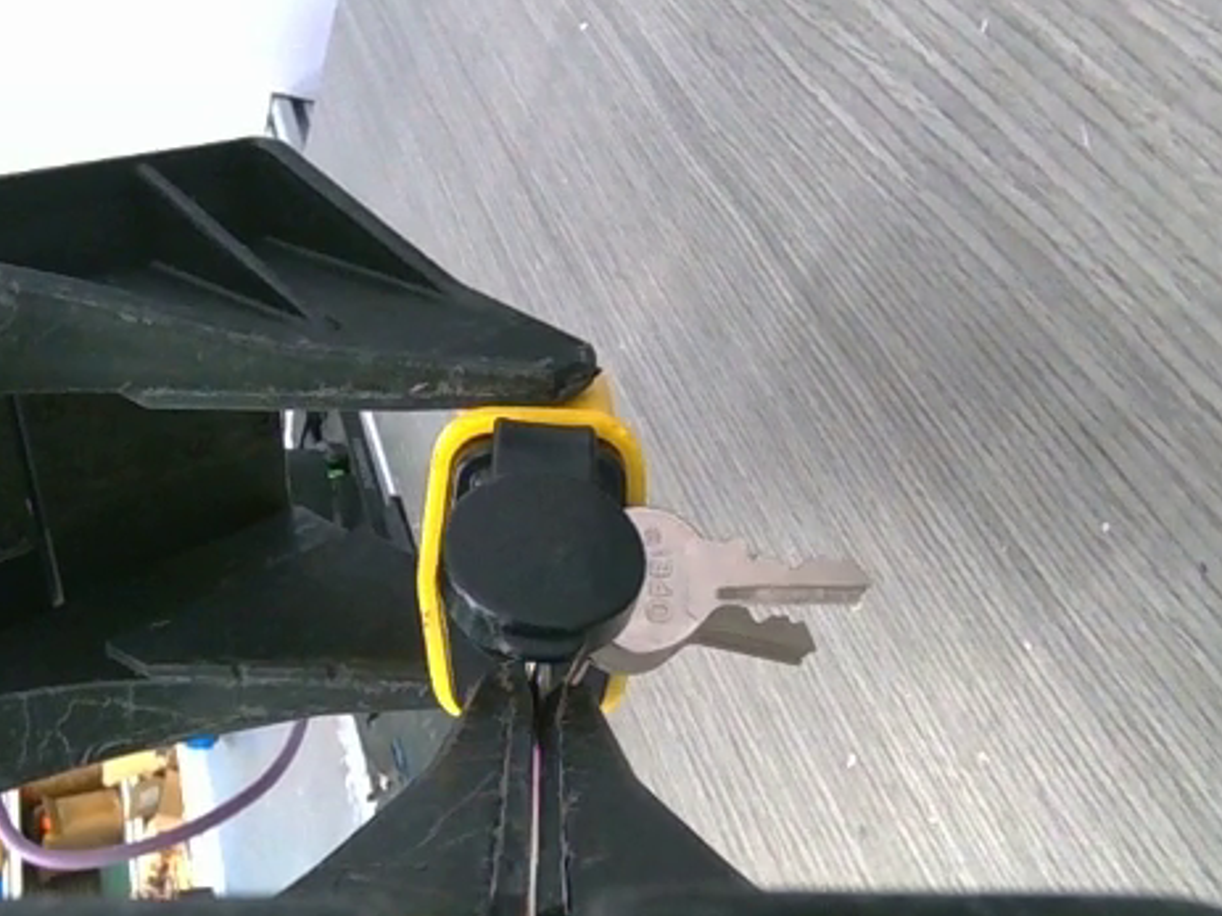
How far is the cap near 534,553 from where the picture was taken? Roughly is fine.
12 cm
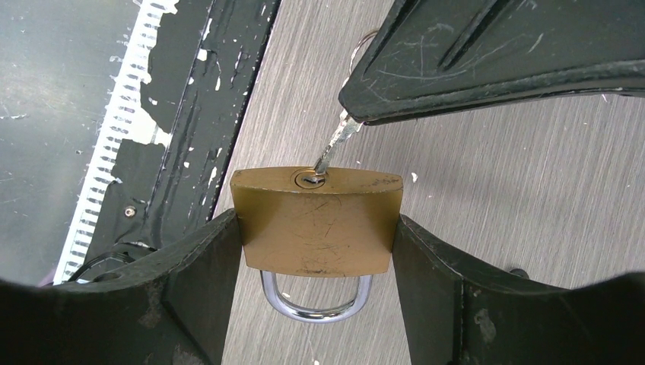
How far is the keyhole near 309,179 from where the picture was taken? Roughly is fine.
13 cm
